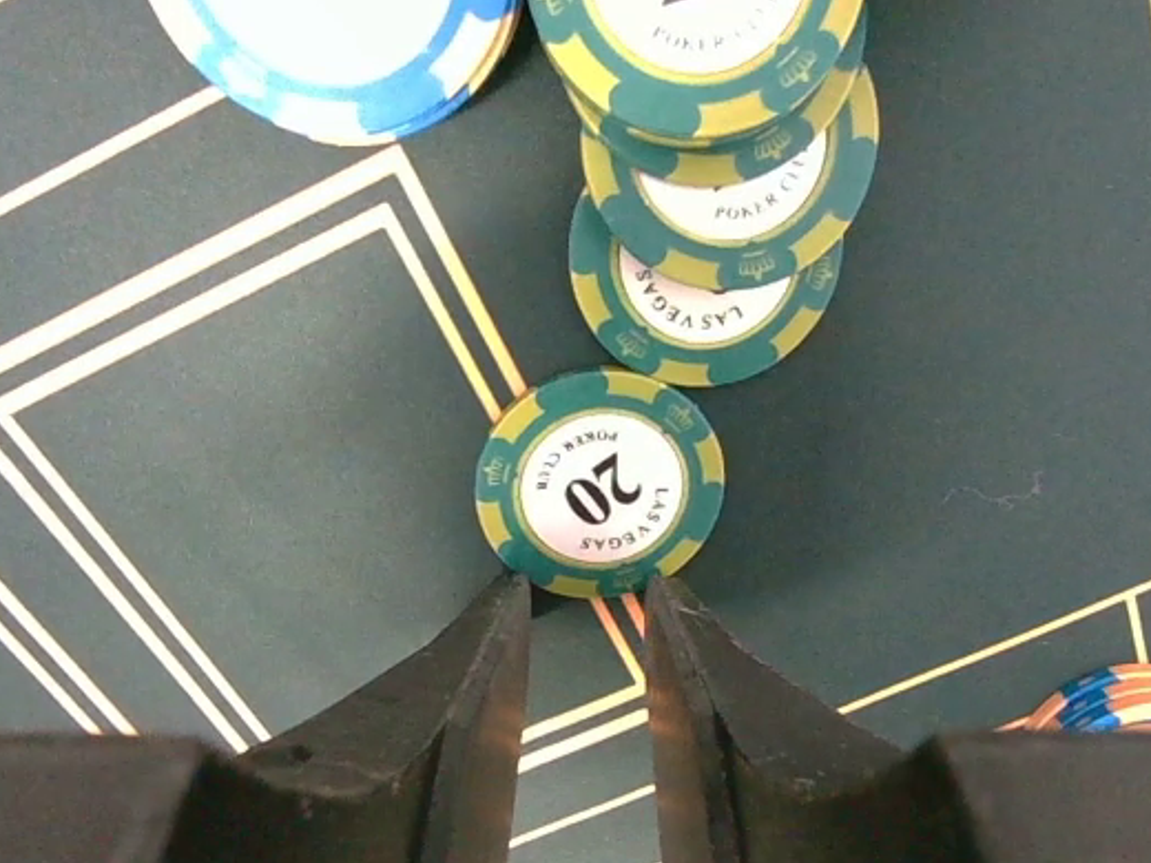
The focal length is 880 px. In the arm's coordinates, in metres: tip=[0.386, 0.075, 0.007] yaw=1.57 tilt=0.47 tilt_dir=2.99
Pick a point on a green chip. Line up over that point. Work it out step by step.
Green chip: at (600, 474)
Going straight down, the gripper lands at: (586, 593)
Gap right in the picture ~ 0.002 m
Gap up in the picture ~ 0.023 m
Picture right, in the arm's axes = (cos(yaw), sin(yaw)) = (cos(1.57), sin(1.57)) = (0.001, 1.000)
Picture up, in the arm's axes = (-sin(yaw), cos(yaw)) = (-1.000, 0.001)
Move = gap right * picture right + gap up * picture up = 0.002 * (0.001, 1.000) + 0.023 * (-1.000, 0.001) = (-0.023, 0.002) m
Target = tip + move = (0.386, 0.075) + (-0.023, 0.002) = (0.363, 0.077) m
Distance to move = sqrt((-0.023)**2 + 0.002**2) = 0.023 m
Already lined up (within 0.02 m)? 0.023 >= 0.02, so no
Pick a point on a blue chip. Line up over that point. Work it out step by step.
Blue chip: at (355, 54)
Going straight down, the gripper lands at: (586, 593)
Gap right in the picture ~ -0.027 m
Gap up in the picture ~ 0.082 m
Picture right, in the arm's axes = (cos(yaw), sin(yaw)) = (cos(1.57), sin(1.57)) = (0.001, 1.000)
Picture up, in the arm's axes = (-sin(yaw), cos(yaw)) = (-1.000, 0.001)
Move = gap right * picture right + gap up * picture up = -0.027 * (0.001, 1.000) + 0.082 * (-1.000, 0.001) = (-0.082, -0.027) m
Target = tip + move = (0.386, 0.075) + (-0.082, -0.027) = (0.304, 0.048) m
Distance to move = sqrt((-0.082)**2 + (-0.027)**2) = 0.086 m
Already lined up (within 0.02 m)? 0.086 >= 0.02, so no
